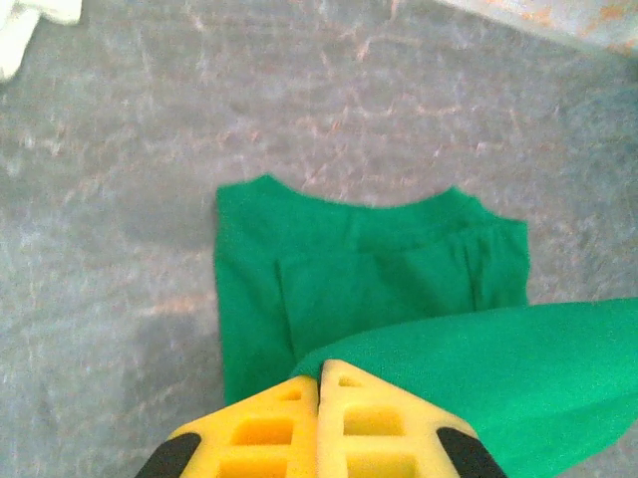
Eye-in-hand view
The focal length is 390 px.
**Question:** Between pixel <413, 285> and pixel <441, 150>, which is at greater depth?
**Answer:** pixel <441, 150>

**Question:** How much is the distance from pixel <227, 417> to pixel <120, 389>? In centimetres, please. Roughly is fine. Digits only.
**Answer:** 19

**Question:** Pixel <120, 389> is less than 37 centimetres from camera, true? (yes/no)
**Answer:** Yes

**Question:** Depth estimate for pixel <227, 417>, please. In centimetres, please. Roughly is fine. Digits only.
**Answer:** 7

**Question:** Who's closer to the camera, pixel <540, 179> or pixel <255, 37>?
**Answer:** pixel <255, 37>

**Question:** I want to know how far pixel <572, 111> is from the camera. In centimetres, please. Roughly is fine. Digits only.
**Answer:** 42

